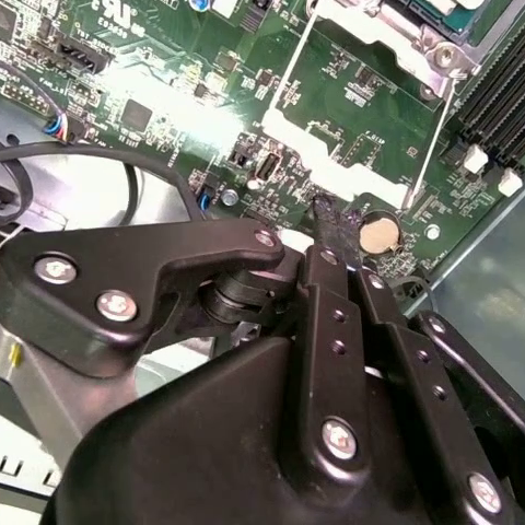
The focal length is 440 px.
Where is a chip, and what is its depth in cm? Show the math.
Location: (135, 115)
Edges: (124, 110), (149, 121)
Size in the image = √((149 − 124)² + (121 − 110)²) = 27 px
Real size ≈ 1.1 cm
Depth = focal length × real size / size in the image = 440 × 1.1 / 27 = 17.9 cm
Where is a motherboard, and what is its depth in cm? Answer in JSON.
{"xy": [381, 104], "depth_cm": 18.3}
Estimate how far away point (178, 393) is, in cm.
6.6
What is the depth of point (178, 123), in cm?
18.6
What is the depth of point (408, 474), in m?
0.07
